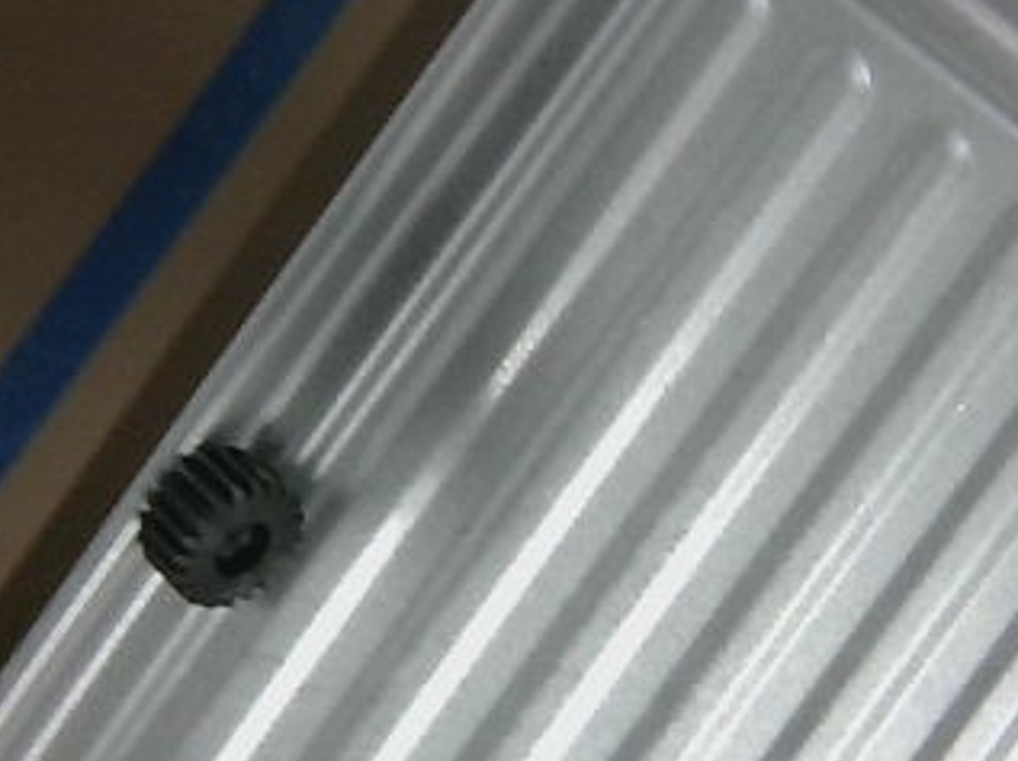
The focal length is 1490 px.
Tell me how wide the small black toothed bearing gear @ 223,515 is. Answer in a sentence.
It's about 22 mm across.

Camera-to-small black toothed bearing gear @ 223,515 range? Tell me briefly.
214 mm, roughly.

